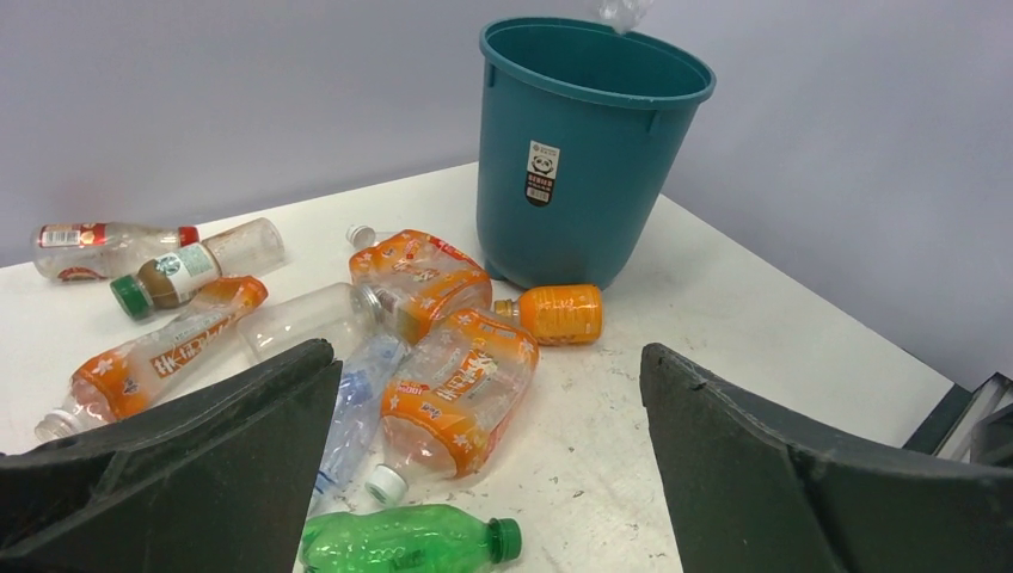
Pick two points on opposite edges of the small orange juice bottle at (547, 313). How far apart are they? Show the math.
Actual size ≈ 6.2 cm
Edge pixels: (547, 287), (549, 344)
Size in the image = sqrt((549 - 547)^2 + (344 - 287)^2) = 57 px
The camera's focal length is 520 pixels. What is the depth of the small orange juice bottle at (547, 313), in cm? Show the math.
Depth = focal length * actual size / size in the image = 520 * 6.2 / 57 = 56.6 cm
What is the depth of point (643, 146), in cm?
46.2
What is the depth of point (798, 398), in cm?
58.1
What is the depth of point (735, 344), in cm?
63.4
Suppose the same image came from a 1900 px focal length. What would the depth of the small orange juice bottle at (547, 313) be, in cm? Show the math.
Depth = focal length * actual size / size in the image = 1900 * 6.2 / 57 = 206.7 cm
